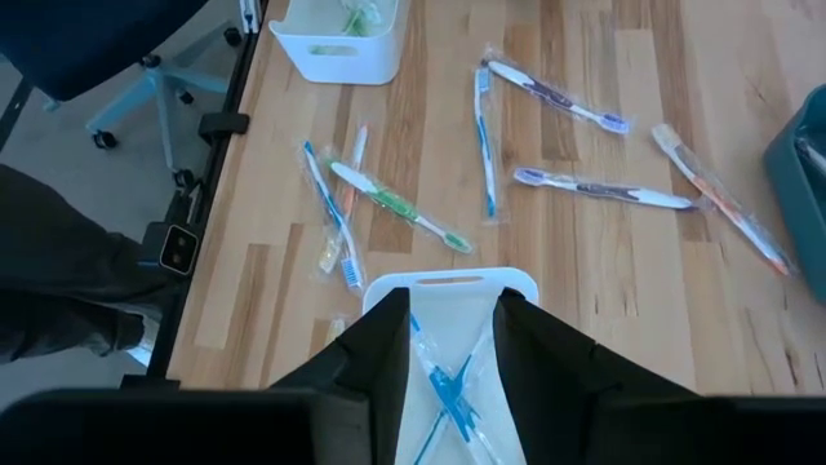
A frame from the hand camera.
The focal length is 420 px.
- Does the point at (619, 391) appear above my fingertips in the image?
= No.
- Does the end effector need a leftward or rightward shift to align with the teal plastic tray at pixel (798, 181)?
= right
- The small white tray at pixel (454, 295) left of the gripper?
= No.
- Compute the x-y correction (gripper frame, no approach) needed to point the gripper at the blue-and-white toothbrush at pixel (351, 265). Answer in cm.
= left 7.2, down 11.9
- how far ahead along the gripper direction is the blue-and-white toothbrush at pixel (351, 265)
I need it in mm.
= 284
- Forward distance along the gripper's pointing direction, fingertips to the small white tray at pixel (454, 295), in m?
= 0.246
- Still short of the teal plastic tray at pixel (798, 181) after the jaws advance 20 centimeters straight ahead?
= Yes.
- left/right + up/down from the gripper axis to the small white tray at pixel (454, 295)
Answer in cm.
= right 2.7, down 13.1
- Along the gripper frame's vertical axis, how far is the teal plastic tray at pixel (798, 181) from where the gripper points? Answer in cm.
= down 3.0
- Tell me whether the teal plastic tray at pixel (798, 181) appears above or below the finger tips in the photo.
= Above.
